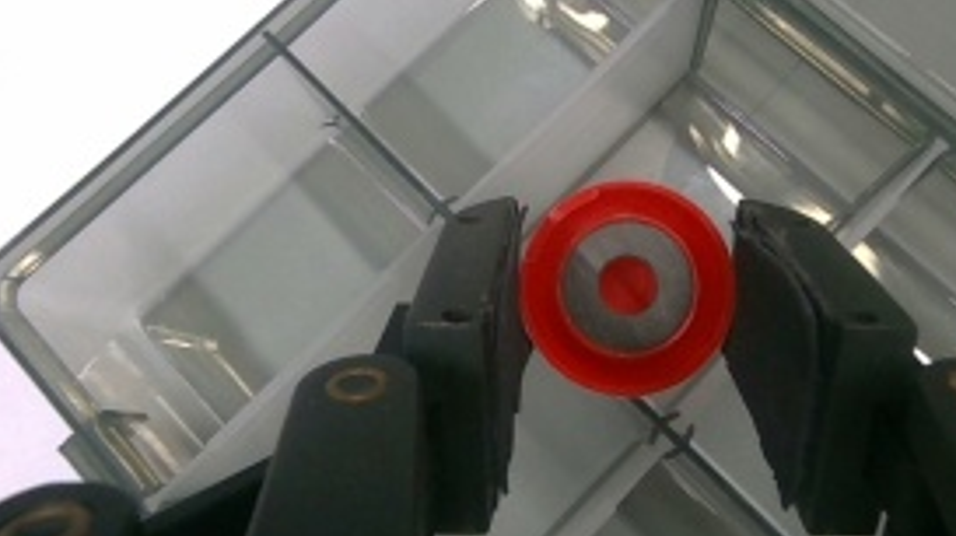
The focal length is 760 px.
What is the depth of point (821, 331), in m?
0.074
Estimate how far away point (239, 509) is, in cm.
6.7
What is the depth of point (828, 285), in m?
0.078
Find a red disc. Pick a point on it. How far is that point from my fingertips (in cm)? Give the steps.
Where the fingertips would meet: pixel (625, 289), depth ~ 11.2 cm
Red disc: pixel (621, 373), depth ~ 9.0 cm
Ahead = object depth - fingertip depth = 9.0 - 11.2 = -2.2 cm
Right of the fingertips ~ -0.2 cm
Down from the fingertips ~ 0.9 cm
Distance = sqrt(ahead**2 + right**2 + down**2) = sqrt((-2.2)**2 + (-0.2)**2 + 0.9**2) = 2.4 cm
